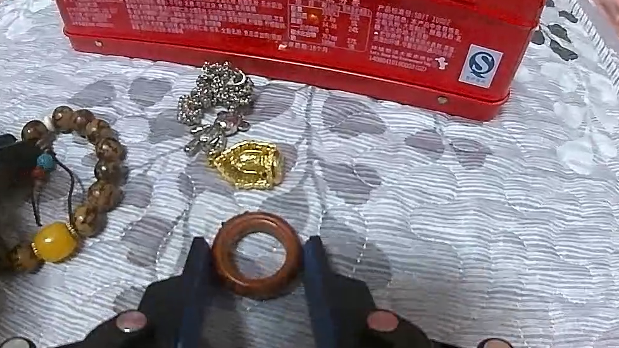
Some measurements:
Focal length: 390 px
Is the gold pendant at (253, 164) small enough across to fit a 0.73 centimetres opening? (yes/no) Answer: No.
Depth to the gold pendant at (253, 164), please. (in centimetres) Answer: 14.1 centimetres.
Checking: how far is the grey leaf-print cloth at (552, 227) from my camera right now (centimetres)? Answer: 12.1 centimetres.
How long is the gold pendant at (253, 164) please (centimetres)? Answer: 2.7 centimetres.
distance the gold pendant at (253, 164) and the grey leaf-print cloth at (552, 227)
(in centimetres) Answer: 12.4 centimetres.
